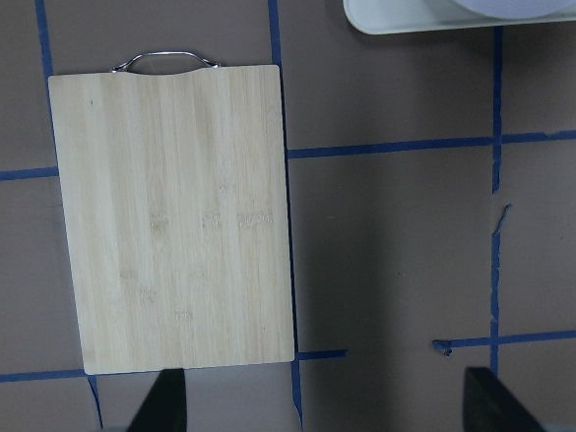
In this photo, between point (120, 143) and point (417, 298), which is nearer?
point (120, 143)

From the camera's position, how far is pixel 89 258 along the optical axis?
0.504 meters

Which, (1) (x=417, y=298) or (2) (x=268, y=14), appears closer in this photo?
(2) (x=268, y=14)

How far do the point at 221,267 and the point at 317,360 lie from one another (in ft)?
0.529

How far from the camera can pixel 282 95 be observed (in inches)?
19.40

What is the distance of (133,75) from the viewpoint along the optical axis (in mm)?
478

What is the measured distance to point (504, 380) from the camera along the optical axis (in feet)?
1.818

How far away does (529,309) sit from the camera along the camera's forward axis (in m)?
0.539

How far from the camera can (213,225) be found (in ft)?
1.655

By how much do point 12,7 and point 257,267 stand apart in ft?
1.224

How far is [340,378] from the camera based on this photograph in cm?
54.6

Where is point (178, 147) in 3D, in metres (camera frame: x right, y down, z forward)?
(-0.117, -0.074, 0.490)

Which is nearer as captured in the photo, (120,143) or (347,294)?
(120,143)

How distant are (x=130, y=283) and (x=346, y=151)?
0.282m

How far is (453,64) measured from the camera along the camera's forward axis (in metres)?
0.493

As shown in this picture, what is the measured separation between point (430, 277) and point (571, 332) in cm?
18.8

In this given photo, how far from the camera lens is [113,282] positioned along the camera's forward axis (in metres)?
0.510

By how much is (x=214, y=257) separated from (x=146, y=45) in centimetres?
23.7

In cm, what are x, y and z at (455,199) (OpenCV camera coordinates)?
(18.8, -1.9, 51.3)

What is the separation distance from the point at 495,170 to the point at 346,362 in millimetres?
279

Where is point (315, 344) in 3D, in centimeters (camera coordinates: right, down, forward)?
(3.2, 15.2, 53.8)
